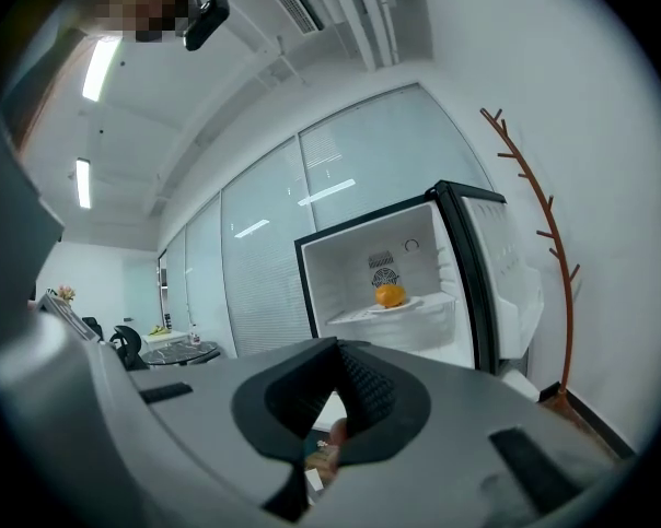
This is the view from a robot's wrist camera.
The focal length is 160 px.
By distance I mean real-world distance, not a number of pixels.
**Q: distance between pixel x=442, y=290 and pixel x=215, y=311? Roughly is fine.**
196 cm or so.

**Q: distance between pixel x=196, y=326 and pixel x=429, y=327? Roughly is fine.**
219 cm or so.

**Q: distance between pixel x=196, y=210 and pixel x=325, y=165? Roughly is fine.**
202 cm or so.

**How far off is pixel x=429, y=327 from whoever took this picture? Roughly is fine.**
50 cm or so.

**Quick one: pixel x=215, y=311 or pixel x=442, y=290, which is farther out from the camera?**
Probably pixel x=215, y=311.

